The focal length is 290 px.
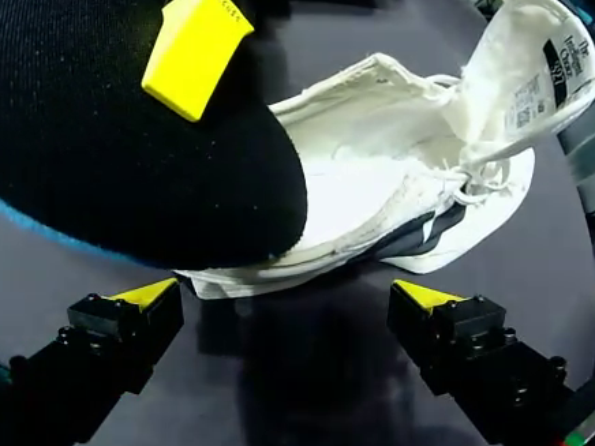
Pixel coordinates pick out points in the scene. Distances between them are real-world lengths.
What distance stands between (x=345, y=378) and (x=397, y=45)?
0.32m

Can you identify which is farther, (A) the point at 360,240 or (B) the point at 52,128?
(A) the point at 360,240

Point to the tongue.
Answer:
(541, 62)

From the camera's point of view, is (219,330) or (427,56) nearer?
(219,330)

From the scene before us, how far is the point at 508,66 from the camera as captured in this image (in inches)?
3.62

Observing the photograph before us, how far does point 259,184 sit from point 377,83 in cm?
6.7

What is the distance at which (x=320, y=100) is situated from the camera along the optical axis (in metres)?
0.12

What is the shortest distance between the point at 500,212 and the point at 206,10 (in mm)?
206

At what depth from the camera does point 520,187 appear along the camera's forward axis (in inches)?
6.58

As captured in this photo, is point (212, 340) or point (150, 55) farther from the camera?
point (212, 340)

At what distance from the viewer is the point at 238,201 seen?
3.28 inches

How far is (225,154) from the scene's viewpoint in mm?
84

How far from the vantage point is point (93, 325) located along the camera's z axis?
0.06 metres

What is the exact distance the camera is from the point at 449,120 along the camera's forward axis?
0.453 feet

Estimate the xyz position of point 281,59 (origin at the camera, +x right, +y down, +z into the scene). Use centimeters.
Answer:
(-1.5, -15.2, 24.0)

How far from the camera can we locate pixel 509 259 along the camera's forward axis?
0.21 meters

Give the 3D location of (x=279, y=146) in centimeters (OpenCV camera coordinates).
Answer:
(-0.8, -3.1, 11.6)
